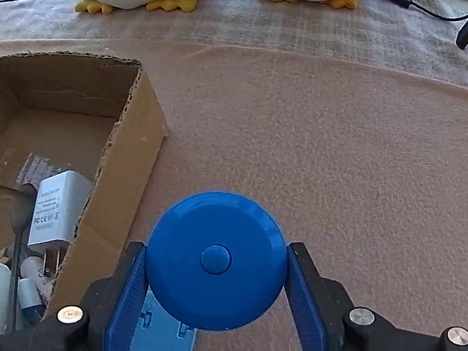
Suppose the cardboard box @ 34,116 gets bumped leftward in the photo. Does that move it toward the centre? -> no
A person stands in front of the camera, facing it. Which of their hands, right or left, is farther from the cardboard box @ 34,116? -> left
